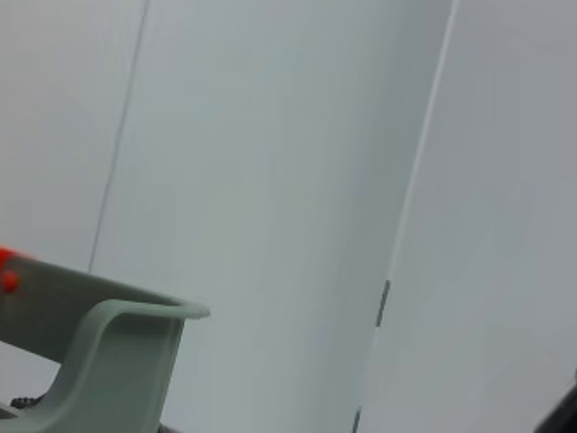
Q1. I want to know how far point (x=393, y=129) is from the camera. Use centimetres. Number only.
A1. 94.2

Q2. Point (x=172, y=141) and point (x=558, y=258): distance? Use centimetres. Number only.
A2. 37.8

Q3. Determine whether point (x=172, y=141) is located at a distance greater than 100cm from the camera. Return a boolean.
A3. false

